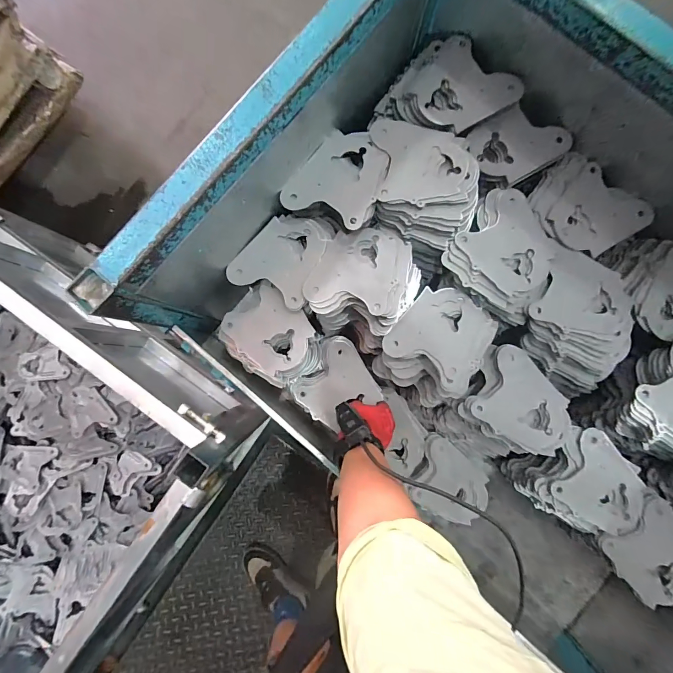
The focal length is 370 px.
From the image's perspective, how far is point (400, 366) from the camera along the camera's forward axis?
2.062ft

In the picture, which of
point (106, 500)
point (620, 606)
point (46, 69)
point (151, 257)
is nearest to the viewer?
point (151, 257)

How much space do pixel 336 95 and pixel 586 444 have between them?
70.3 centimetres

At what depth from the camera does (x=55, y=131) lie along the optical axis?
5.725ft

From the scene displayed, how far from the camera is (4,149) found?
4.787 feet

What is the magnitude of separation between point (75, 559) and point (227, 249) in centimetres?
122.1

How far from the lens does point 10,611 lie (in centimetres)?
122.2

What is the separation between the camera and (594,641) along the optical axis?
754 mm

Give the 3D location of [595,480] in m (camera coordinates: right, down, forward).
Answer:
(0.438, 0.242, 0.657)

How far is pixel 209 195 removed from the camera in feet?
1.349

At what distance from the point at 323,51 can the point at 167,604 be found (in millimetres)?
1500

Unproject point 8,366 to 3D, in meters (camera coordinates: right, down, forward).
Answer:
(-1.022, 0.093, 1.088)

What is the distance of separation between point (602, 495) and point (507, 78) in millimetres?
732

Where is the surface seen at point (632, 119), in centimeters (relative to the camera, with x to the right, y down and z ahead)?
(46.2, -34.1, 58.8)

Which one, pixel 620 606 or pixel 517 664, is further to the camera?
pixel 620 606

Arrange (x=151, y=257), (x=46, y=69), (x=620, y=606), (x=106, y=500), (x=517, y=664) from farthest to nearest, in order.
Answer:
(x=46, y=69)
(x=106, y=500)
(x=620, y=606)
(x=151, y=257)
(x=517, y=664)

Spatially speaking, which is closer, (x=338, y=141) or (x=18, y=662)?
(x=338, y=141)

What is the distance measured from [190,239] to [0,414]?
1.143 meters

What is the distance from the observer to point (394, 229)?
1.996 ft

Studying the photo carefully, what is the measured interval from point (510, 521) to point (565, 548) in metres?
0.156

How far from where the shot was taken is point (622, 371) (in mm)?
677

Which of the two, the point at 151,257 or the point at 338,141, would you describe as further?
the point at 338,141

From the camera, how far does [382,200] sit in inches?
22.30
